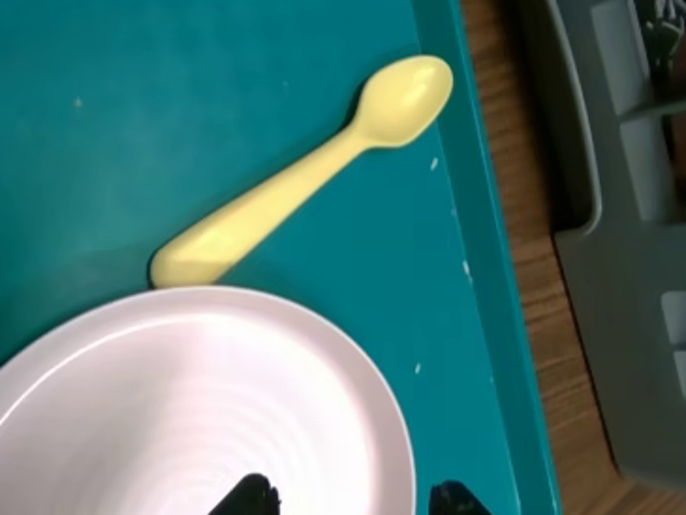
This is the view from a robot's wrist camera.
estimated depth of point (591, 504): 0.348 m
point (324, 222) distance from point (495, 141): 0.109 m
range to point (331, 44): 0.269 m
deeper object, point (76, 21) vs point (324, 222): point (324, 222)
